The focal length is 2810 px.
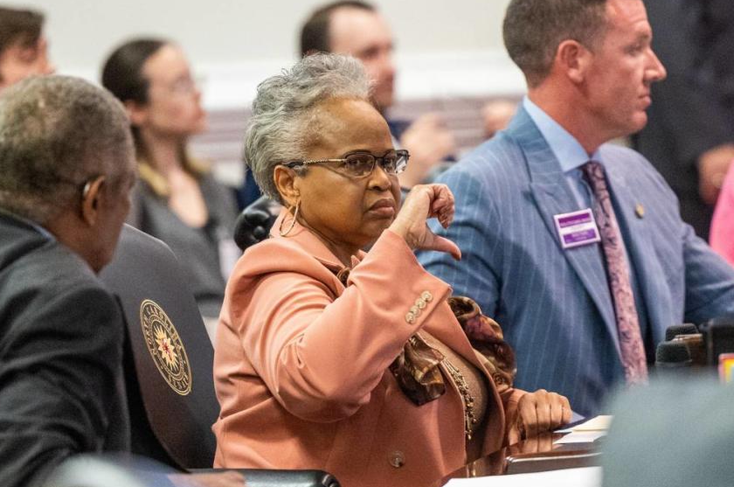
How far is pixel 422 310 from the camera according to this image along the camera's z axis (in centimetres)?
430

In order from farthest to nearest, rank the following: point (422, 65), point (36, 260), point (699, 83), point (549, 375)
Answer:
point (422, 65) → point (699, 83) → point (549, 375) → point (36, 260)

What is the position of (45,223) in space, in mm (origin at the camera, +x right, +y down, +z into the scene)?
(-445, -28, 3884)

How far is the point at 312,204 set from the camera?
15.6ft

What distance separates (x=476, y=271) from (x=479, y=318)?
0.87 metres

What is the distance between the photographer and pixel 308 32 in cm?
965

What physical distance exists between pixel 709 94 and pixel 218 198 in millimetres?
1868

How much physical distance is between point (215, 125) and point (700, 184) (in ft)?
10.6

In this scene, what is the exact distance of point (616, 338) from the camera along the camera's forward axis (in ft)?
20.0

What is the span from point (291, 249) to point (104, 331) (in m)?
0.86

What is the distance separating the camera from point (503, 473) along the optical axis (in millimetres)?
3930

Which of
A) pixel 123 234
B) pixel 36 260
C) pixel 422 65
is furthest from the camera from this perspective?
pixel 422 65

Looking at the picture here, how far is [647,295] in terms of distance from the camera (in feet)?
20.7

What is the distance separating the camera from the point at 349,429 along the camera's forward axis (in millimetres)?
4395

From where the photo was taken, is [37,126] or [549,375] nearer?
[37,126]

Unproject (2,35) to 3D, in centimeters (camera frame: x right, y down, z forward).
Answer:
(-107, -61, 822)

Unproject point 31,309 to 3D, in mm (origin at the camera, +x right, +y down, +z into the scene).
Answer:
(-432, 84, 3623)

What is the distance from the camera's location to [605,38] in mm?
6707

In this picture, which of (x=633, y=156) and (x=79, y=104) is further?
(x=633, y=156)

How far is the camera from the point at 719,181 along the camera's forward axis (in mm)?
9118

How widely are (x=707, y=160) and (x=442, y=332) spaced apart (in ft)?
14.6

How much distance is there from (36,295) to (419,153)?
17.3ft

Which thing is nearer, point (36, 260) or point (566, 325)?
point (36, 260)
